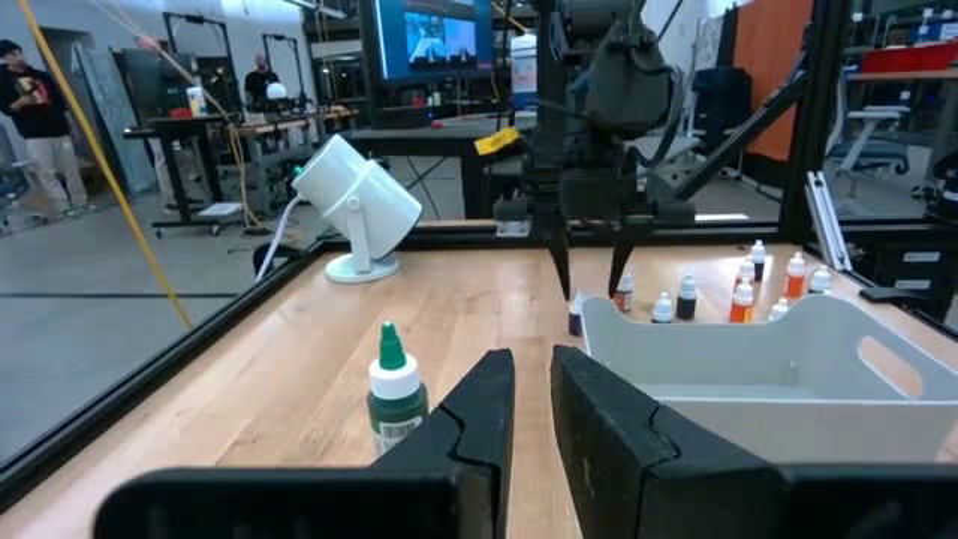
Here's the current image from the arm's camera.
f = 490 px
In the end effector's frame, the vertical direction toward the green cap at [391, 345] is down.
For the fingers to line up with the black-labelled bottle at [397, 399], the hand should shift 57 millimetres left.
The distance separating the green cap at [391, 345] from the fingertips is 162 millimetres.
